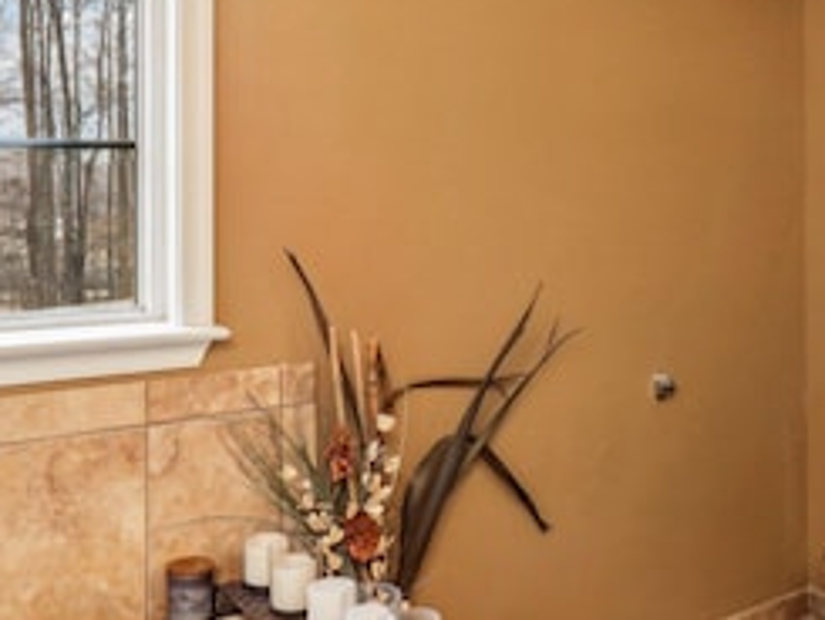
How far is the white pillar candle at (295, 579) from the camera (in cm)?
171.3
